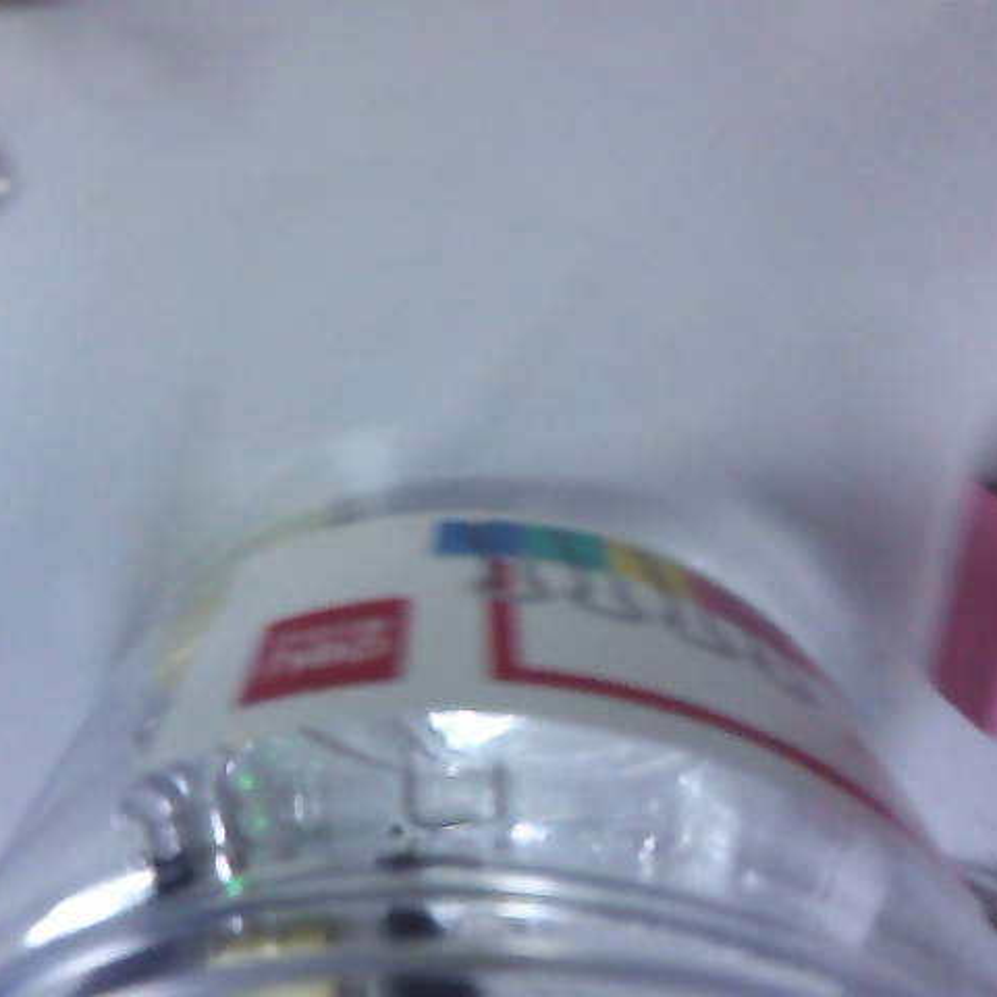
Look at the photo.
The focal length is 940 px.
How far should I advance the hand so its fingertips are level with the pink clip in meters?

0.019 metres

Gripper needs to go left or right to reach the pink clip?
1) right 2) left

1

